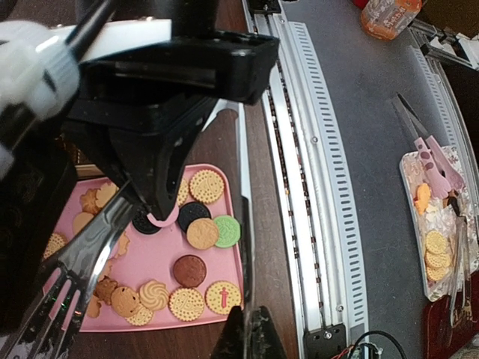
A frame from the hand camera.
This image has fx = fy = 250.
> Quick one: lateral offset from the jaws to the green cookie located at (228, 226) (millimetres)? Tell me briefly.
Something like 27 mm left.
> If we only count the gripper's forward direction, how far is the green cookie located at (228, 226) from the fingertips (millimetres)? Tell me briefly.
218 mm along the approach axis.
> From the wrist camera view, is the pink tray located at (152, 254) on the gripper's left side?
Yes.
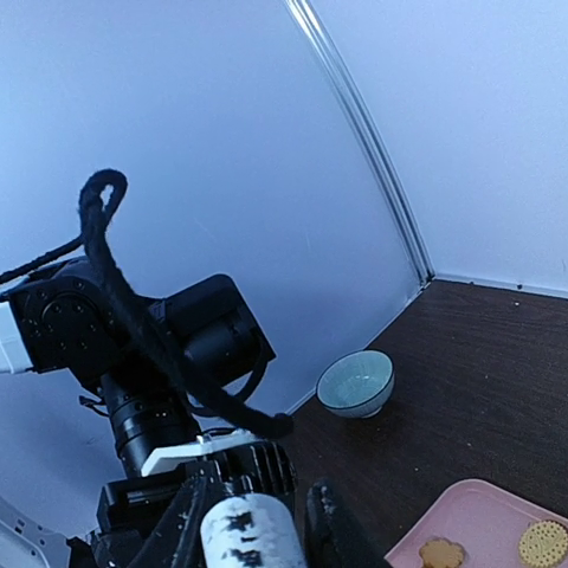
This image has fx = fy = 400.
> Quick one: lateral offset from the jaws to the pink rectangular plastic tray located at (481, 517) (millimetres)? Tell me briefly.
Something like 224 mm right.
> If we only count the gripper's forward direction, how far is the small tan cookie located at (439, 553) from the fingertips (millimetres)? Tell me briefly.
99 mm along the approach axis.
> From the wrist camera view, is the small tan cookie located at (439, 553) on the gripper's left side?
No.
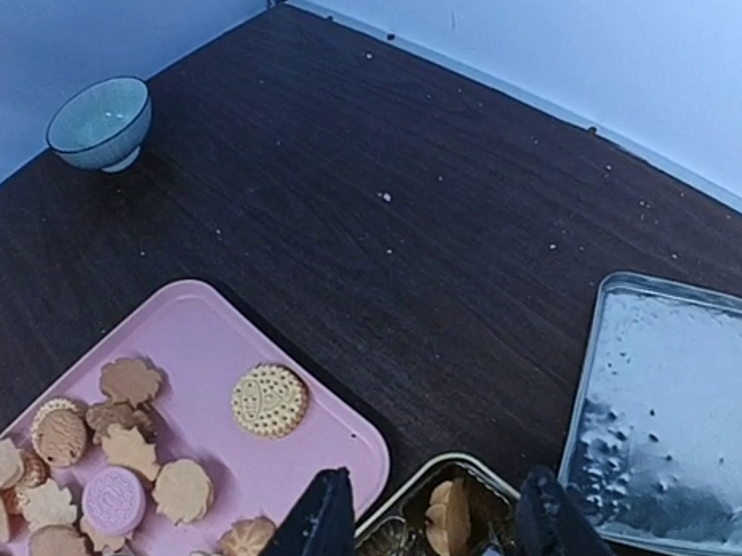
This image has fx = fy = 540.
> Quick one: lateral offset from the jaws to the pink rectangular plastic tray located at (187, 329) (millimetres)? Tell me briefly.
Something like 172 mm left.
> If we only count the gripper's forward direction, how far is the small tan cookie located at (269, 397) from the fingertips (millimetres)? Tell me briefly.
176 mm along the approach axis.
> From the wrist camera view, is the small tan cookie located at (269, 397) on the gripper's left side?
Yes.
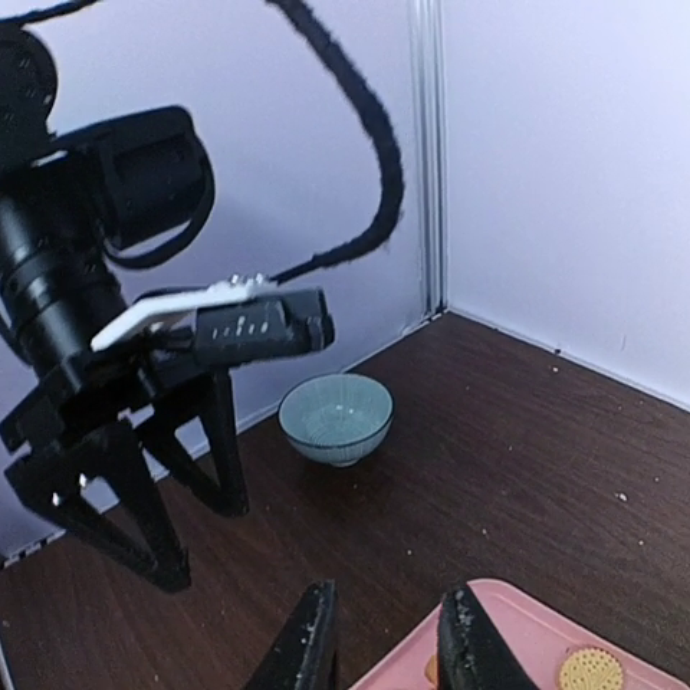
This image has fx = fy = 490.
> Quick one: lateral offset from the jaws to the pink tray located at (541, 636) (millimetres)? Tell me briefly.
Something like 117 mm right.
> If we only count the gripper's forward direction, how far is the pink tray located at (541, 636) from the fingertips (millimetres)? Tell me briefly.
128 mm along the approach axis.
